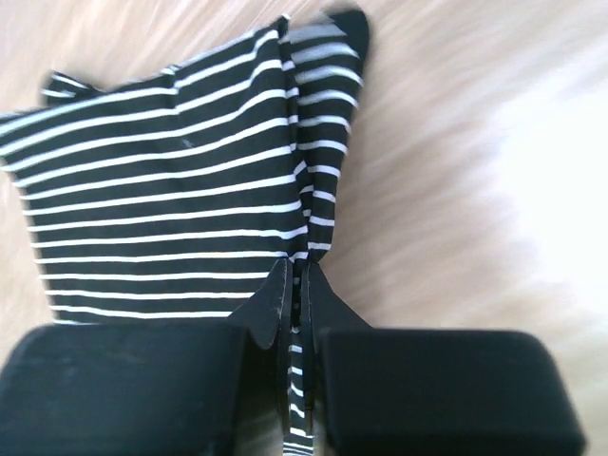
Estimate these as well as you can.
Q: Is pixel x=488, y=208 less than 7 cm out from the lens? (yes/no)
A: no
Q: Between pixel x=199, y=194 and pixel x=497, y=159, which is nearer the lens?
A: pixel x=497, y=159
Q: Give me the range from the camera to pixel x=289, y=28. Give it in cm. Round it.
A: 17
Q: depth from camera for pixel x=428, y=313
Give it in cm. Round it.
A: 17
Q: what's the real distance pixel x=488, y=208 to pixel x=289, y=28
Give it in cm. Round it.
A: 12
